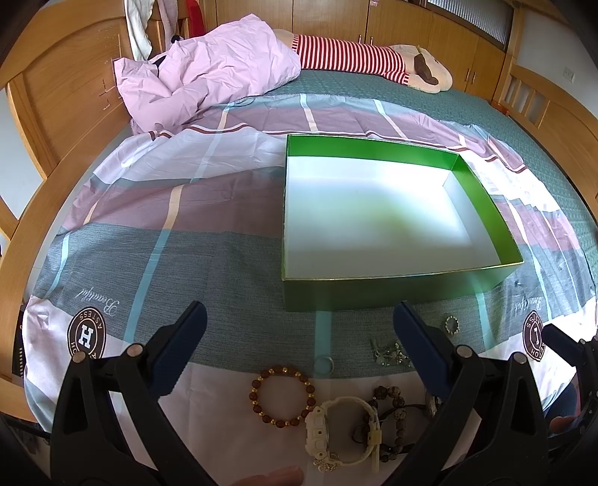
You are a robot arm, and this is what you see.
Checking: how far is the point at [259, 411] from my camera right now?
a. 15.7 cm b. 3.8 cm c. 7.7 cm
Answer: a
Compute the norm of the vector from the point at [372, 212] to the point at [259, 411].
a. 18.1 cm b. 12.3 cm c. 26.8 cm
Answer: c
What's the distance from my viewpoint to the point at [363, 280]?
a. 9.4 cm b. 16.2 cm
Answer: b
